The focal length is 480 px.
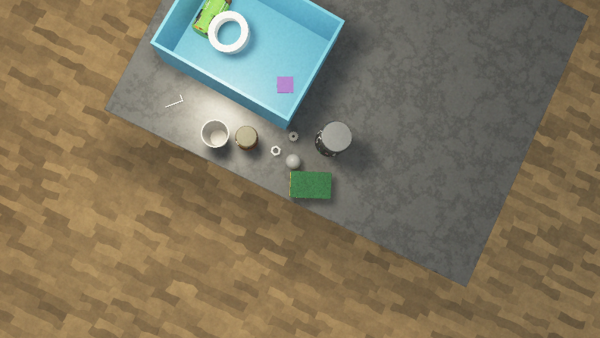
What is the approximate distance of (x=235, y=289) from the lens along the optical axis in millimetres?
2024

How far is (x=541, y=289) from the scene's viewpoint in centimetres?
212.0

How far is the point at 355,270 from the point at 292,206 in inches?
15.13

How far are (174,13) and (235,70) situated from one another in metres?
0.235

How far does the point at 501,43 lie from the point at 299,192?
754mm

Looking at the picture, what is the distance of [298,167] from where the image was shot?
1357 millimetres

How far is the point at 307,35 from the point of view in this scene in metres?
1.404

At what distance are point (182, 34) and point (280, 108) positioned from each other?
0.353 metres

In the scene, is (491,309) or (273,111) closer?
(273,111)

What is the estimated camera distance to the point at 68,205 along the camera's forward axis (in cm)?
199.4

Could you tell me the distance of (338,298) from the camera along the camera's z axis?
2.054 metres

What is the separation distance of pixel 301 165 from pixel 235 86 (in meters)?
0.299

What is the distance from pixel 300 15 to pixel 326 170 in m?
0.440

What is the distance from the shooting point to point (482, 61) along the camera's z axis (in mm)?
1441

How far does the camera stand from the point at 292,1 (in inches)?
50.40

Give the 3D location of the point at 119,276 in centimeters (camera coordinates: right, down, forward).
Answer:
(-75.7, 44.8, 199.3)

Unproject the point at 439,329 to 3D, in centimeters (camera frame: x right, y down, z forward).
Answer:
(60.1, 69.0, 207.7)

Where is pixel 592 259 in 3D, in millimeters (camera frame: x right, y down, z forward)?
(1293, 400, 2145)

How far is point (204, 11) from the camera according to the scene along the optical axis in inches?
52.07
